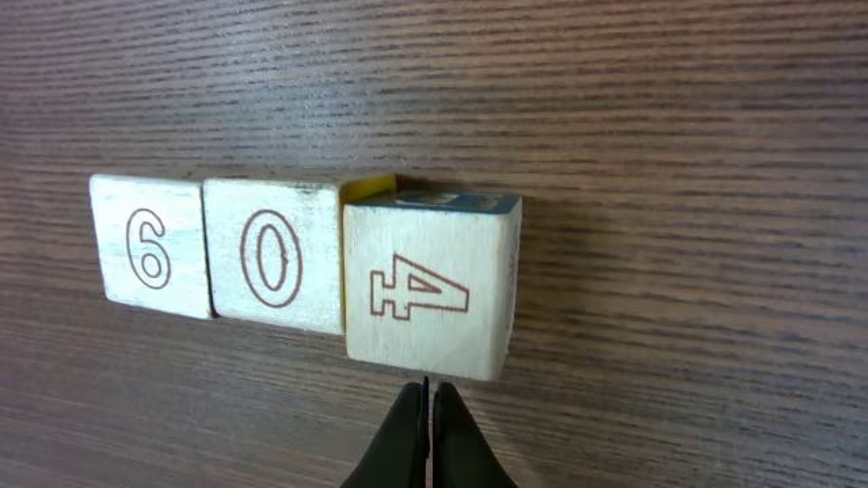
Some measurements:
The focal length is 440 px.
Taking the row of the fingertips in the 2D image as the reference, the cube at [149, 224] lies above it.
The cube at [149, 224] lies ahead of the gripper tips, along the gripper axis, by 1.3 cm.
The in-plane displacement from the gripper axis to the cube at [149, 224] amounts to 5.9 cm to the left and 3.6 cm up.
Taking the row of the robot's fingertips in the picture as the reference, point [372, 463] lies below it.
